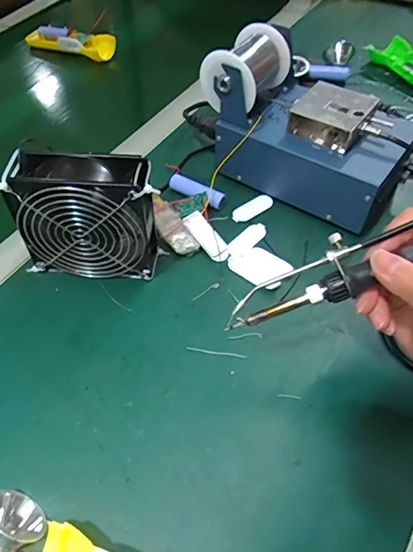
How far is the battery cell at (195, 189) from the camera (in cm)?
50.6
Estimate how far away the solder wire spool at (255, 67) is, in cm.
46.6
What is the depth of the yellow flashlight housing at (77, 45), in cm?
73.4
